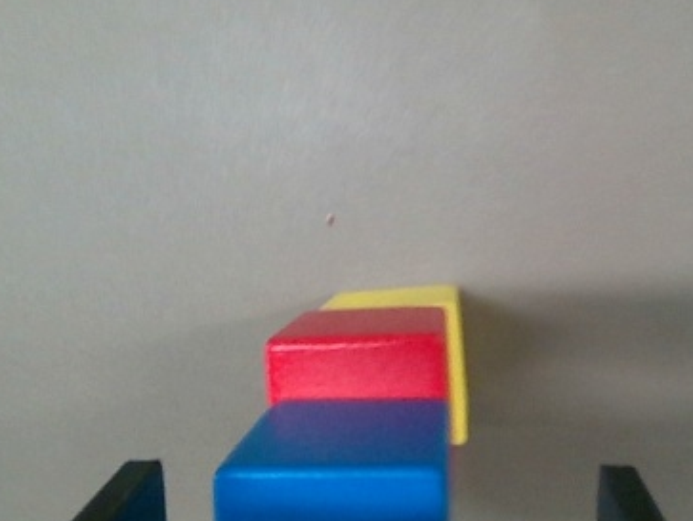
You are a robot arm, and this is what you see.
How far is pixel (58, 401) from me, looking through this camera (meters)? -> 0.329 meters
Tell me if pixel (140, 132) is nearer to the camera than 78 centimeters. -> yep
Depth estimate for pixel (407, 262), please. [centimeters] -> 29.9 centimeters
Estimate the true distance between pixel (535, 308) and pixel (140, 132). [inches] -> 6.9 inches
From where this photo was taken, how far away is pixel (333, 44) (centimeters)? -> 29.5 centimeters
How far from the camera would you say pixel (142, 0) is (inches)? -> 12.1 inches
